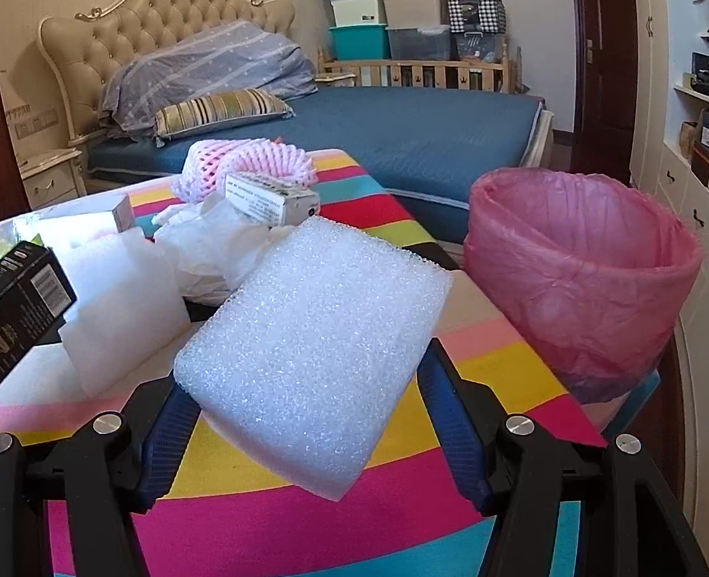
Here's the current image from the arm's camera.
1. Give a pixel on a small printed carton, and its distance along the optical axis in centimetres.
(270, 202), 26 centimetres
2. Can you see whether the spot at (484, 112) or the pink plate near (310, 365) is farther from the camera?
not found
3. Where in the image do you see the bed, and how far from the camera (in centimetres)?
(375, 129), 120 centimetres
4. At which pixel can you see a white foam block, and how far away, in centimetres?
(311, 352), 9 centimetres
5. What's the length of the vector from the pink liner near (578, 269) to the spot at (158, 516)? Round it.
27 centimetres
